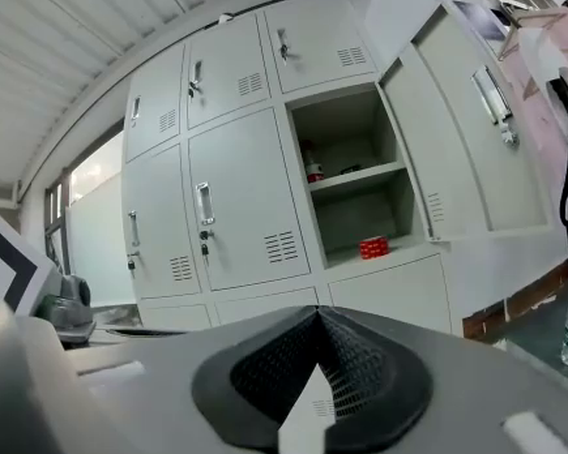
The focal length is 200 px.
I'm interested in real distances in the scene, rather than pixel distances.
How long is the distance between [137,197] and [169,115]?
0.27 metres

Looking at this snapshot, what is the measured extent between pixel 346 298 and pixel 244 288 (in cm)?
23.2

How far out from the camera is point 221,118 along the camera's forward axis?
482 millimetres

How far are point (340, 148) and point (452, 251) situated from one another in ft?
1.98

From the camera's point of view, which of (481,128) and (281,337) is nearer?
(281,337)

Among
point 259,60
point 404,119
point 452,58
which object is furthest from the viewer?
point 259,60

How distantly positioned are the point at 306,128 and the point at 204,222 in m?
0.42

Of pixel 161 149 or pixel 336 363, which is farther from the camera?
pixel 161 149

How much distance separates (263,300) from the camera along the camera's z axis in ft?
1.49

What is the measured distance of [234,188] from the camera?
1.541 feet

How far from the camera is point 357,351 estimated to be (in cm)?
7.2

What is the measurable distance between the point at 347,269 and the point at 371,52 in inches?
22.42

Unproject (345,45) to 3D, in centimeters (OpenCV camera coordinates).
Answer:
(15.2, -50.4, 39.5)

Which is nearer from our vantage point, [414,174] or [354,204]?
[414,174]

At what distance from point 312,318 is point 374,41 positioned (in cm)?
67.0

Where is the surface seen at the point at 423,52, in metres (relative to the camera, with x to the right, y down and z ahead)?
(0.258, -0.335, 0.233)

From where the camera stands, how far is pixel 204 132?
49.6cm

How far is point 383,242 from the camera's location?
0.40 metres

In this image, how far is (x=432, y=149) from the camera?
0.975ft

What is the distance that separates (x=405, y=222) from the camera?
1.966ft

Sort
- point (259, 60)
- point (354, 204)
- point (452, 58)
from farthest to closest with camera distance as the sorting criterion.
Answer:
point (354, 204) > point (259, 60) > point (452, 58)

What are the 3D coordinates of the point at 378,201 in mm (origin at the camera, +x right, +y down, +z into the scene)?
(386, -101, 748)

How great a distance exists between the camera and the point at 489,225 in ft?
0.71
